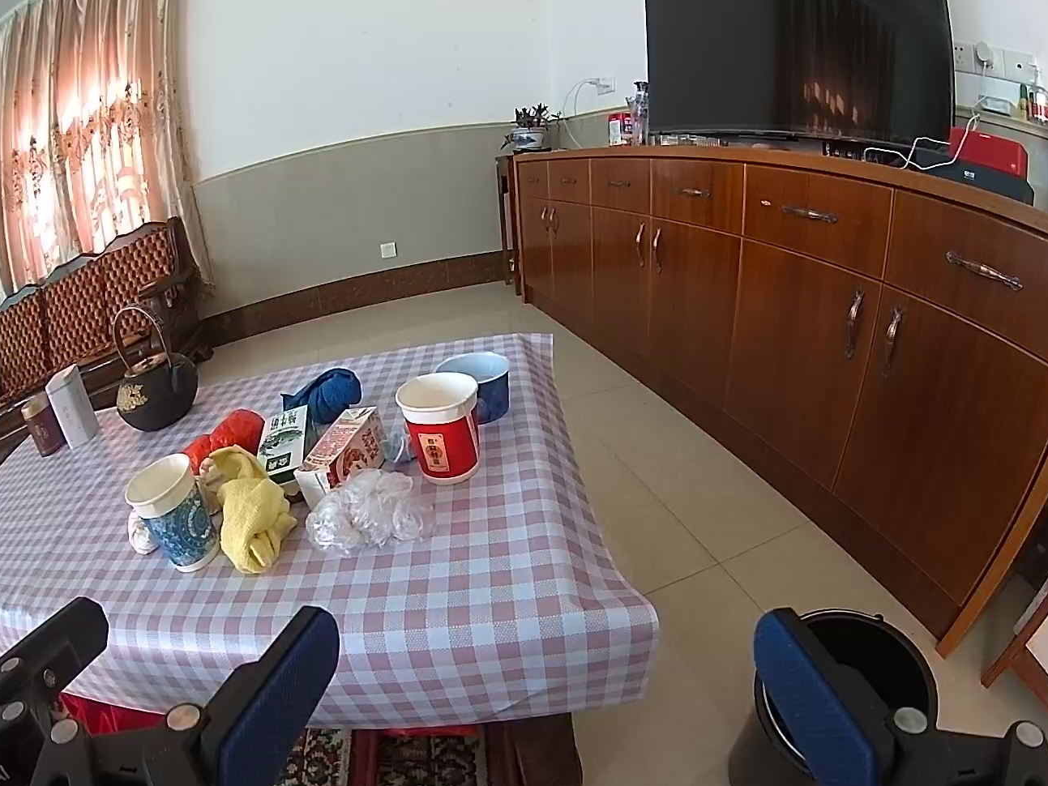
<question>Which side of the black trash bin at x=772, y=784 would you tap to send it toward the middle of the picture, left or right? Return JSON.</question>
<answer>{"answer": "right"}</answer>
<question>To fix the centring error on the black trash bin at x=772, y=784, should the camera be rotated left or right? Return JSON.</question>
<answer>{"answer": "right"}</answer>
